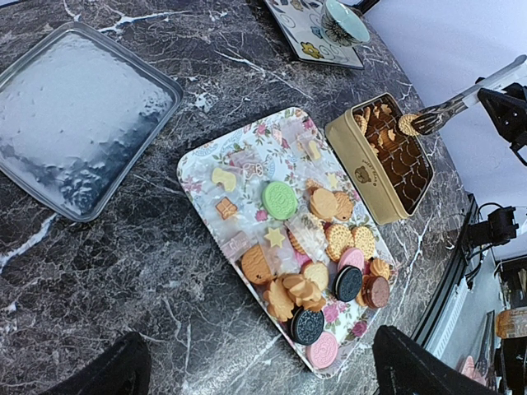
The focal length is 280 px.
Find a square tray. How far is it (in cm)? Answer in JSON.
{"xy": [85, 106], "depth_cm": 23.9}
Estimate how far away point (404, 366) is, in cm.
6.8
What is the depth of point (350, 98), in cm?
48.4
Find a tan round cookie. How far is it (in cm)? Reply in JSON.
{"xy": [363, 236], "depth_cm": 36.5}
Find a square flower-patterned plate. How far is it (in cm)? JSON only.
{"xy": [310, 32], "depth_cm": 47.7}
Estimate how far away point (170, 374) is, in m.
0.21
